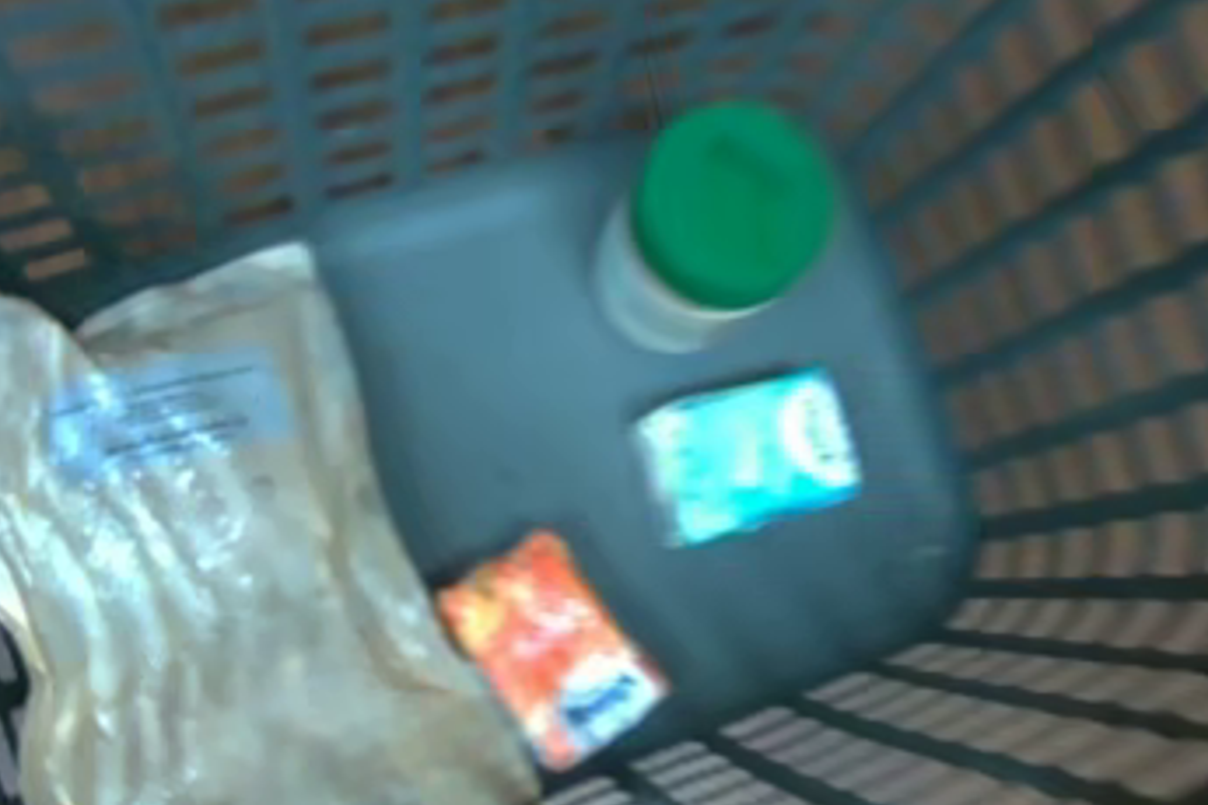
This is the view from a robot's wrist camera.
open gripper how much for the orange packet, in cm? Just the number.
4.7

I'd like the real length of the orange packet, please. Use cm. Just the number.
7.6

